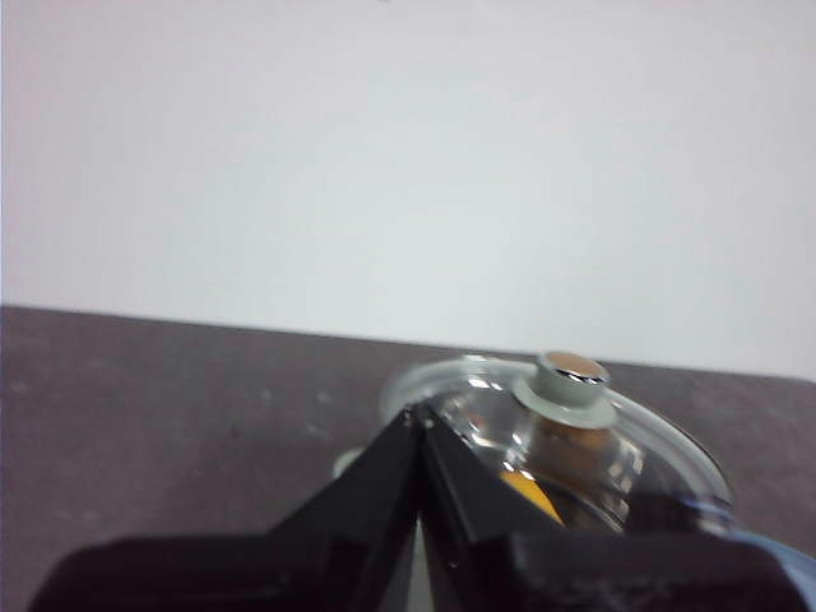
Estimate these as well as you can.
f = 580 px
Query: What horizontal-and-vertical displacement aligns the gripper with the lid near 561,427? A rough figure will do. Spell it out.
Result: right nine centimetres, down thirteen centimetres
